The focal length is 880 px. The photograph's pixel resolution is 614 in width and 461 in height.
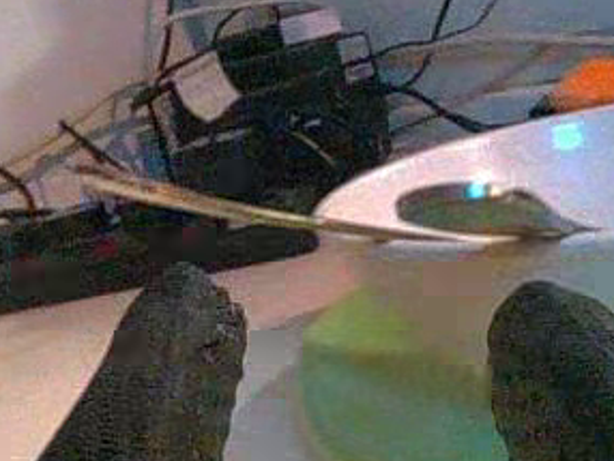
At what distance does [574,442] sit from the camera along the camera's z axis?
0.246ft

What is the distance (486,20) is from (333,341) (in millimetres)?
456

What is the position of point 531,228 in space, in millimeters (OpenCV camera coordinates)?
(43, 0, 167)

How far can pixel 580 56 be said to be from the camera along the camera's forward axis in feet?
2.054

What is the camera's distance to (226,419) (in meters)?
0.090

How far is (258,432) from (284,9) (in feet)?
1.934

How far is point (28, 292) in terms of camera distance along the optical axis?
53.5cm

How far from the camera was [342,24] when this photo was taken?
0.777 meters

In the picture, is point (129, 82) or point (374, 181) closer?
point (374, 181)

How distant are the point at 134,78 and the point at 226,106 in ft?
0.623

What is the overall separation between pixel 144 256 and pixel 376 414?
0.311 meters

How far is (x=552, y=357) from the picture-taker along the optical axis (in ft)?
0.274

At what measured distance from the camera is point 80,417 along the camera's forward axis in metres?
0.073

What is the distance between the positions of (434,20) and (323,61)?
103mm

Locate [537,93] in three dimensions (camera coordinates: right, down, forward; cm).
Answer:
(17.1, -10.2, 64.7)

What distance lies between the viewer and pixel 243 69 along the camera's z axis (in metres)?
0.700

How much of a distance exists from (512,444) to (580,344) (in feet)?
0.054

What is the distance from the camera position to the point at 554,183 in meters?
0.294

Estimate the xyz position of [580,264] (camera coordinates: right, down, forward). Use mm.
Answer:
(52, 7, 165)
